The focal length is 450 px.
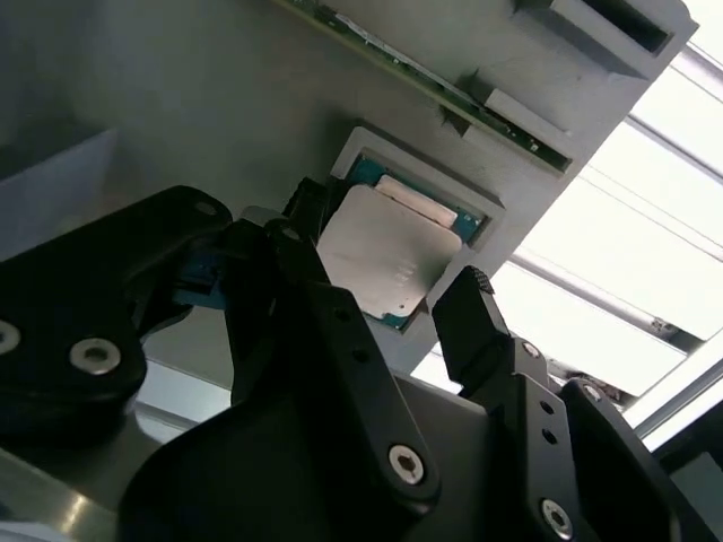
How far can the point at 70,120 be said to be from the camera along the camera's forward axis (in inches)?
5.64

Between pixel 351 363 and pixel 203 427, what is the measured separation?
0.083 feet

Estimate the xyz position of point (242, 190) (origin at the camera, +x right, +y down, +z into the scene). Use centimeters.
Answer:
(-4.1, -2.7, 15.4)

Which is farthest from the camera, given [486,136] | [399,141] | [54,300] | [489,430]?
[399,141]

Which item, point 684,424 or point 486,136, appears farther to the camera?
point 684,424

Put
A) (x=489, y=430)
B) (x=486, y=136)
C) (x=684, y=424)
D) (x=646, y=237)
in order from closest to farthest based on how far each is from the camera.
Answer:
1. (x=489, y=430)
2. (x=486, y=136)
3. (x=646, y=237)
4. (x=684, y=424)

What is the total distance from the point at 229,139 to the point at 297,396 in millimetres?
99

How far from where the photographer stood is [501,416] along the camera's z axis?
93mm

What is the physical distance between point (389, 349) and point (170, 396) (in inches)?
4.38

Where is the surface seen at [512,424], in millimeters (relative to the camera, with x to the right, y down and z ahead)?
(30, 31, 87)

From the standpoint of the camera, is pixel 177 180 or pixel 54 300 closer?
pixel 54 300

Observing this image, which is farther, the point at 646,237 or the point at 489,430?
the point at 646,237

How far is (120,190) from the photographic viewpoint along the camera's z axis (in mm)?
155

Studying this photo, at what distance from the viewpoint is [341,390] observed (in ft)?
0.23

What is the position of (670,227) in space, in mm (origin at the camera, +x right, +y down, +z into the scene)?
(118, -15, 168)

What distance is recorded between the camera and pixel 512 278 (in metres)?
0.18

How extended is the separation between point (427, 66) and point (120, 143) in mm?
102

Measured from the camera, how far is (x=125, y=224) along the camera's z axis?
0.09 m

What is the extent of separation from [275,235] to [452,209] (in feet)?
0.20

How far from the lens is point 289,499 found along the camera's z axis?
6.1cm

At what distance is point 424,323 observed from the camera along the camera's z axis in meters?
0.17

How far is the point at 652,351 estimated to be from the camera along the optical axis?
0.649 ft
